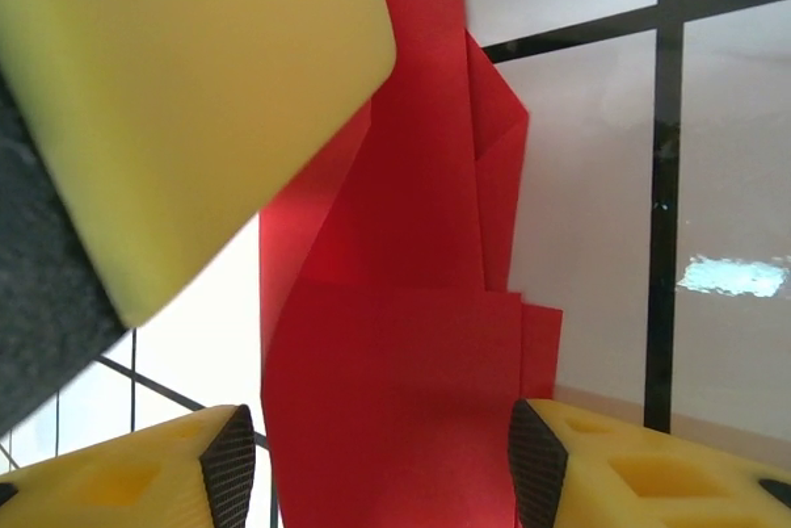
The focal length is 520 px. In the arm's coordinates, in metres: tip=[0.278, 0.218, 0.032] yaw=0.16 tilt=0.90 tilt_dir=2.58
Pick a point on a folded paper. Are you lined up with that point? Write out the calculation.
Folded paper: at (398, 351)
Spot straight below the gripper: (446, 409)
Error right in the picture ≈ -0.011 m
Error up in the picture ≈ 0.011 m
Picture right, in the arm's axes = (cos(yaw), sin(yaw)) = (cos(0.16), sin(0.16)) = (0.987, 0.159)
Picture up, in the arm's axes = (-sin(yaw), cos(yaw)) = (-0.159, 0.987)
Move = error right × picture right + error up × picture up = -0.011 × (0.987, 0.159) + 0.011 × (-0.159, 0.987) = (-0.013, 0.009) m
Target = tip + move = (0.278, 0.218) + (-0.013, 0.009) = (0.265, 0.227) m
Distance to move = √((-0.013)² + 0.009²) = 0.016 m
Lined up (within 0.02 m)? 0.016 < 0.02, so yes
